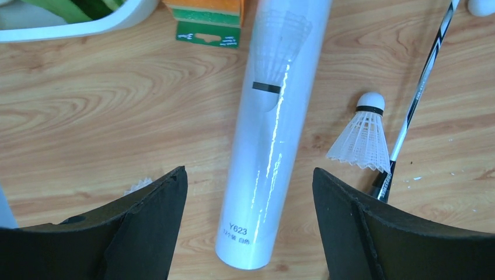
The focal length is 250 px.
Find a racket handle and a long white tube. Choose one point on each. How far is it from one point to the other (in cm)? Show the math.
Racket handle: pixel (382, 183), depth ~ 26.8 cm
Long white tube: pixel (288, 36), depth ~ 20.5 cm
Offset across the image ~ 17.1 cm
Depth offset = 26.8 - 20.5 = 6.3 cm
Total distance = sqrt(offset across the image**2 + depth offset**2) = sqrt(17.1**2 + 6.3**2) = 18.2 cm
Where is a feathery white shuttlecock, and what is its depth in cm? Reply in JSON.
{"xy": [359, 149], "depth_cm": 23.5}
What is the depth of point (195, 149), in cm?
30.0
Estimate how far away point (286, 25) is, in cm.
20.3
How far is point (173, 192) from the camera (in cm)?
11.9
